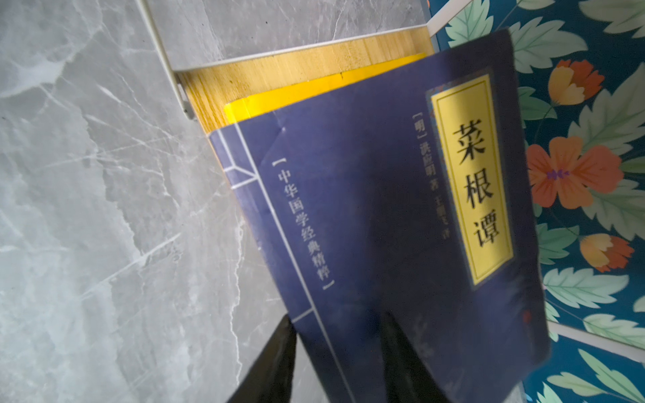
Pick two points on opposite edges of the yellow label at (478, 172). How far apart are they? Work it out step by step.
Actual size ≈ 8.8 cm
Edges: (459, 85), (499, 267)
Size in pixels = √((499 − 459)² + (267 − 85)²) = 186 px
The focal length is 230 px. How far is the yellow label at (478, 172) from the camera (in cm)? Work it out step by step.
Depth = focal length × actual size ÷ size in pixels = 230 × 8.8 ÷ 186 = 10.9 cm
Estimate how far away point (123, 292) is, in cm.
12.6
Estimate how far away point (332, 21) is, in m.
0.199
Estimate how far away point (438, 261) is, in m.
0.102
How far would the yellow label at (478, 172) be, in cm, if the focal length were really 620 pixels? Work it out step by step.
Depth = focal length × actual size ÷ size in pixels = 620 × 8.8 ÷ 186 = 29.3 cm
